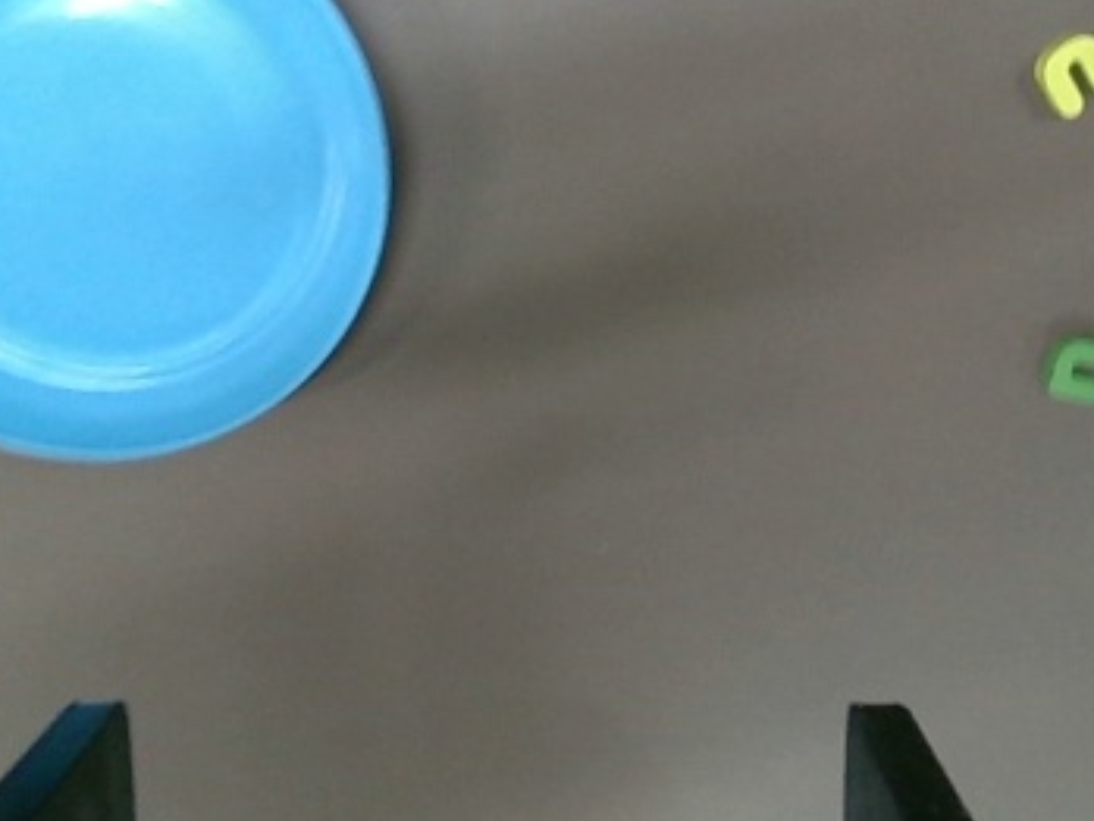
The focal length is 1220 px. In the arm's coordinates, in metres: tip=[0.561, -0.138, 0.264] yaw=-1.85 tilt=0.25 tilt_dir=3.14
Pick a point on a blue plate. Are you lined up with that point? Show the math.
Blue plate: pixel (67, 155)
Spot straight below the gripper: (480, 200)
Error right in the image ≈ -0.134 m
Error up in the image ≈ 0.022 m
Image right, in the arm's axes = (cos(yaw), sin(yaw)) = (cos(-1.85), sin(-1.85)) = (-0.276, -0.961)
Image up, in the arm's axes = (-sin(yaw), cos(yaw)) = (0.961, -0.276)
Move = error right × image right + error up × image up = -0.134 × (-0.276, -0.961) + 0.022 × (0.961, -0.276) = (0.058, 0.123) m
Goal = tip + move = (0.561, -0.138) + (0.058, 0.123) = (0.619, -0.015) m
Length of the move = √(0.058² + 0.123²) = 0.136 m
Lined up (within 0.02 m)? 0.136 ≥ 0.02, so no
